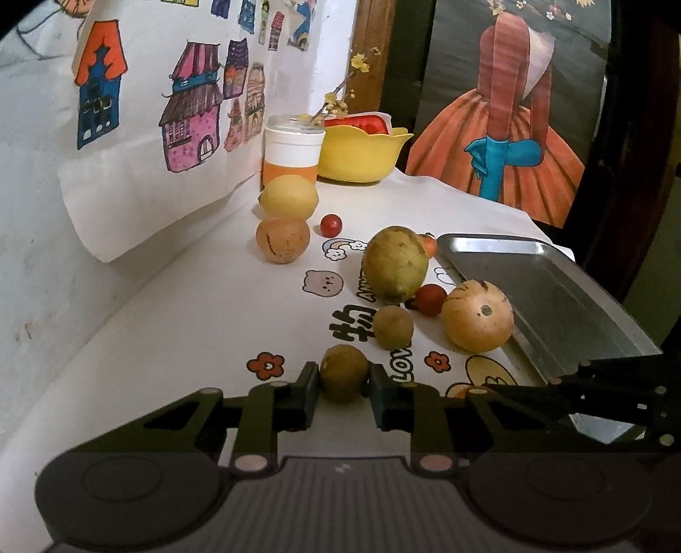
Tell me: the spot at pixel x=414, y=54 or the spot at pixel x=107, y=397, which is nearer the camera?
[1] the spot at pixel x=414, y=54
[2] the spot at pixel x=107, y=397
2
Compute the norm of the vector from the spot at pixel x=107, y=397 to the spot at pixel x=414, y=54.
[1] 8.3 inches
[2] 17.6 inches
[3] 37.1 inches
3
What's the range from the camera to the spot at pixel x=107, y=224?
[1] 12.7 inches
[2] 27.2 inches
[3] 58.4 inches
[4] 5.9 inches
4
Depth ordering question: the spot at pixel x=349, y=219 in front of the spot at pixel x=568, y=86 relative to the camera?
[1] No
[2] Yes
2
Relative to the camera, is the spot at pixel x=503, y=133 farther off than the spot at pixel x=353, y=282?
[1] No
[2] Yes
2
